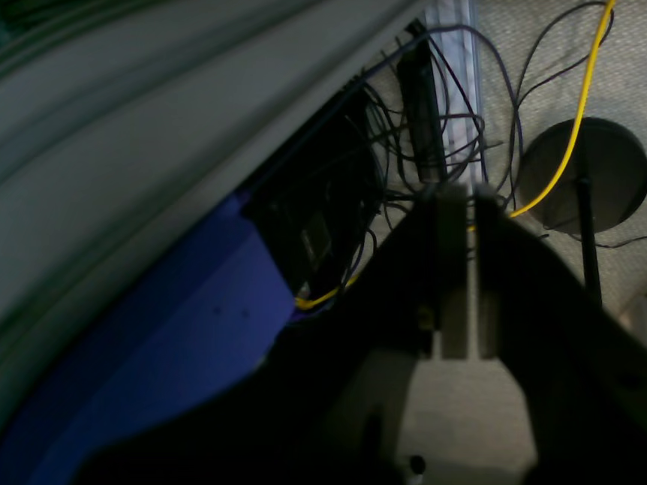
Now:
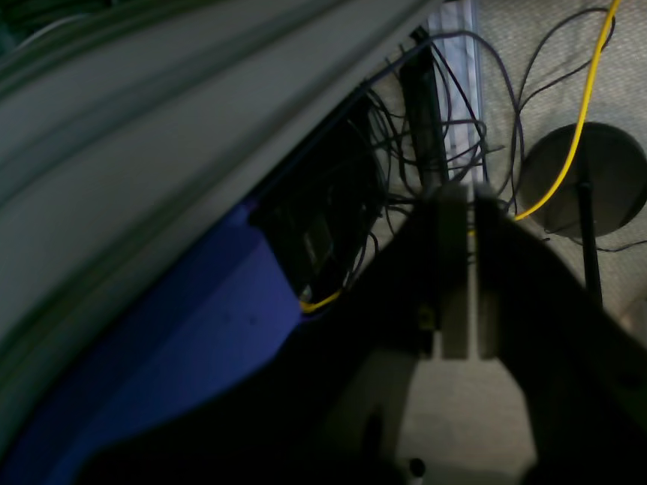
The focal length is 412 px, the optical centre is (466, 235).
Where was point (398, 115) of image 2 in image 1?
[396, 110]
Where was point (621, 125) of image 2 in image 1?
[619, 120]
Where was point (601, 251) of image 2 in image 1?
[600, 248]
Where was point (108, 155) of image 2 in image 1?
[93, 142]
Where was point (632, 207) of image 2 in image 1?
[631, 203]
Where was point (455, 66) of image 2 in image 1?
[453, 61]
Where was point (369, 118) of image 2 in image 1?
[367, 113]
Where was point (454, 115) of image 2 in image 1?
[452, 110]
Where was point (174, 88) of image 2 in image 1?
[162, 76]
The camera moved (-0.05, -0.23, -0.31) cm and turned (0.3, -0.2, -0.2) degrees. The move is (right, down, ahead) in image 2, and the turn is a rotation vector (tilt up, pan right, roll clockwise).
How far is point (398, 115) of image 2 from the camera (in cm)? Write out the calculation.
Match in image 1: (396, 110)
Lens distortion: small
Without the rotation = (396, 110) rotated by (-0.3, 0.2, 0.2) degrees = (398, 112)
Shift in y = 112 - 115 = -3 px, too small to triangulate
Depth ~ 65.9 cm
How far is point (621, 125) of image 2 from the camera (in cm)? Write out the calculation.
Match in image 1: (619, 120)
Lens distortion: small
Without the rotation = (619, 120) rotated by (-0.3, 0.2, 0.2) degrees = (621, 123)
Shift in y = 123 - 125 = -2 px, too small to triangulate
Depth ~ 63.8 cm
